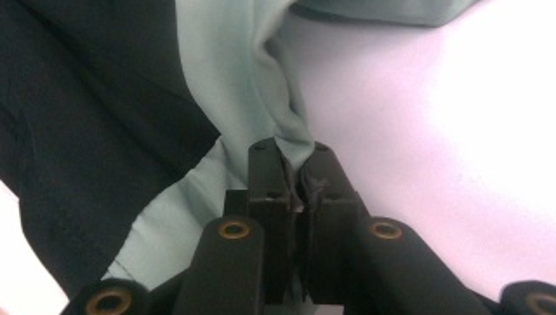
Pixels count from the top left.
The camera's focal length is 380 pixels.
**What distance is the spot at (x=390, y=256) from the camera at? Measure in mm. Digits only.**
66

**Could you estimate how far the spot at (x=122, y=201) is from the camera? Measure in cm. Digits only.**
12.7

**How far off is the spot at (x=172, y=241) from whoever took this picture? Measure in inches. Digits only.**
4.7

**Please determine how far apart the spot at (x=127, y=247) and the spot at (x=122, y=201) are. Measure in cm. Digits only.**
1.6

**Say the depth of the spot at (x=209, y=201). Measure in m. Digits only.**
0.122

